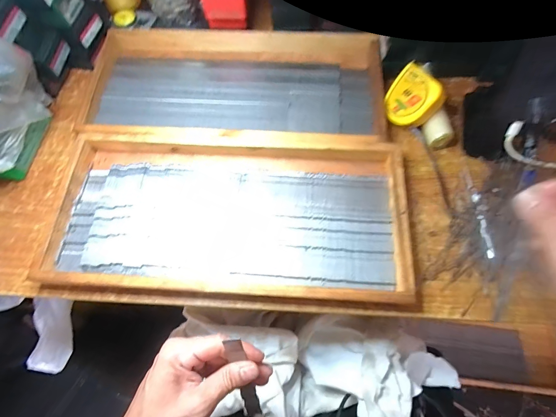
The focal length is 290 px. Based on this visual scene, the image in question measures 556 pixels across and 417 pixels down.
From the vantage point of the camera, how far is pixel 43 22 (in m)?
0.41

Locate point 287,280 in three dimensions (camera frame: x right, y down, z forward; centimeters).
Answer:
(1.1, 8.5, 34.2)

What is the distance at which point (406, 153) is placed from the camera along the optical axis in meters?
0.41

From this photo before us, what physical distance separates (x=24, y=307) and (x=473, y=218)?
94.8cm

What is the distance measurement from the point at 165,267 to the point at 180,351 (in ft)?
0.37

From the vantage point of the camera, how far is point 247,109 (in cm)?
42.9

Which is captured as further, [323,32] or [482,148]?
[323,32]

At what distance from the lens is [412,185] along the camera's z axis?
0.39m

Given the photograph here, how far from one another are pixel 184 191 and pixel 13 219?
23.4cm

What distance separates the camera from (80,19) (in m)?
0.43

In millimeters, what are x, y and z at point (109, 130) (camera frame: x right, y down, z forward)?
(-230, -106, 396)

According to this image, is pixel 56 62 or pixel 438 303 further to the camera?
pixel 56 62

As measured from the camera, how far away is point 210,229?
370 millimetres

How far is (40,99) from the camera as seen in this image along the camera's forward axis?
40.1 cm

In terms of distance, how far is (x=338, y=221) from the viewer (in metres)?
0.36

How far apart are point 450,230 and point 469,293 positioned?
0.250 feet

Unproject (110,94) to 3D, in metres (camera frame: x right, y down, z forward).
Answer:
(-0.252, -0.171, 0.437)

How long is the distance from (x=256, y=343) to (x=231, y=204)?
0.23 m

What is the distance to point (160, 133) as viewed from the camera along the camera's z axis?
1.289 ft

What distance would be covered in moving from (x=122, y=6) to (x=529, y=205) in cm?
61.9

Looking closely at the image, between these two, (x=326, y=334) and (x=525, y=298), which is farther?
(x=326, y=334)

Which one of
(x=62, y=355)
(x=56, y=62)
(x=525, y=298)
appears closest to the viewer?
(x=525, y=298)

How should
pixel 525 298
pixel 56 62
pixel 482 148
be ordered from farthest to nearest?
pixel 56 62 > pixel 482 148 > pixel 525 298
